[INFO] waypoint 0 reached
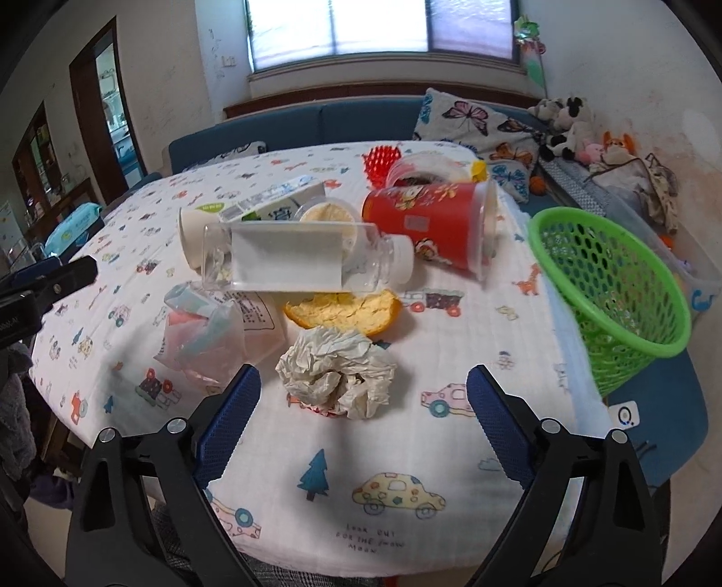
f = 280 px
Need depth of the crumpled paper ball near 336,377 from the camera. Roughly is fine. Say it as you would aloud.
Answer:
Fifteen centimetres.
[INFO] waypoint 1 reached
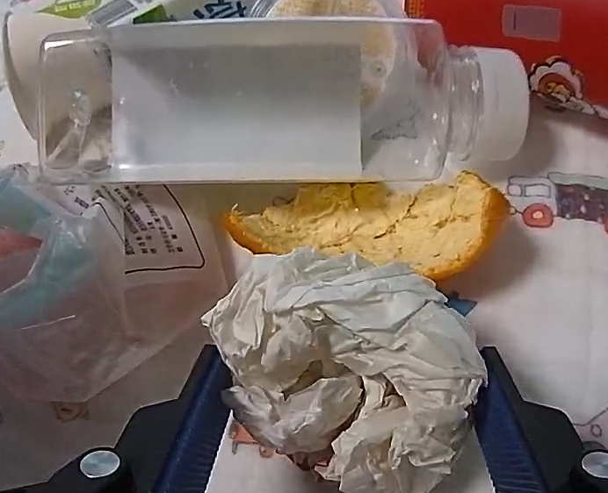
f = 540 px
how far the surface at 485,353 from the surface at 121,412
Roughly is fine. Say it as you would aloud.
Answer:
Eleven centimetres.
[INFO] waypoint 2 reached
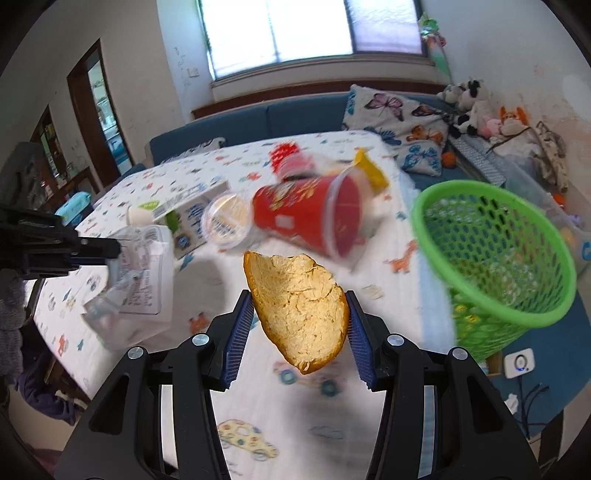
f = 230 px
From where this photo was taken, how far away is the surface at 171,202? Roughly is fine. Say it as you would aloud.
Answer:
Twenty-six centimetres.
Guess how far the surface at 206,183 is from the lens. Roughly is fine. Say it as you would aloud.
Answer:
Twenty-eight centimetres.
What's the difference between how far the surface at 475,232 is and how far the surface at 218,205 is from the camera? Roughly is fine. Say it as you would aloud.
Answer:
Six centimetres.
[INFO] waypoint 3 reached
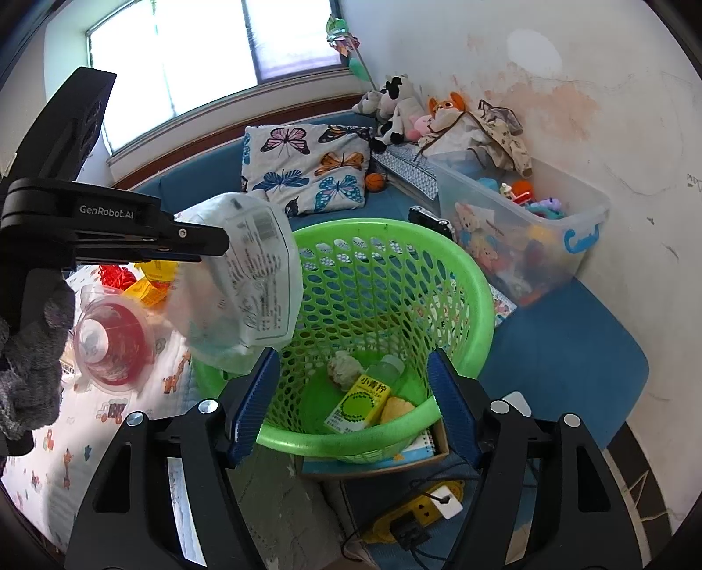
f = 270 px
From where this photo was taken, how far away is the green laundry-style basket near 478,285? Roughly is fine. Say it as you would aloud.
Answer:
Twenty-one centimetres.
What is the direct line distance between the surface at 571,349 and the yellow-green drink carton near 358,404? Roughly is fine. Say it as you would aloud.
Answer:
Forty-six centimetres.
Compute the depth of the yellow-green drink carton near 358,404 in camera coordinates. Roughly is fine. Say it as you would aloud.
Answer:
Thirty-five centimetres.
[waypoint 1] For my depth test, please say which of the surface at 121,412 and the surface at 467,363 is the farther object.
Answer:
The surface at 121,412.
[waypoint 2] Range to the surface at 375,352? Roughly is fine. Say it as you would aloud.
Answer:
Seven centimetres.
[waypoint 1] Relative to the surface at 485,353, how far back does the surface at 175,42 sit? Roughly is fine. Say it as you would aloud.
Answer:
Six centimetres.
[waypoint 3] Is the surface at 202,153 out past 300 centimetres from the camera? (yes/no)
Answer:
No.
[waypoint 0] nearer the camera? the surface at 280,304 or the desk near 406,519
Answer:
The desk near 406,519.
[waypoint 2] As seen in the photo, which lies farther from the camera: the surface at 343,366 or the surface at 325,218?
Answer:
The surface at 325,218.
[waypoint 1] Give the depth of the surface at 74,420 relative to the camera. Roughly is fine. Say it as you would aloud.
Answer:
Sixteen centimetres.
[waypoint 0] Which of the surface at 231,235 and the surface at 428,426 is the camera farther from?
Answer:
The surface at 231,235.
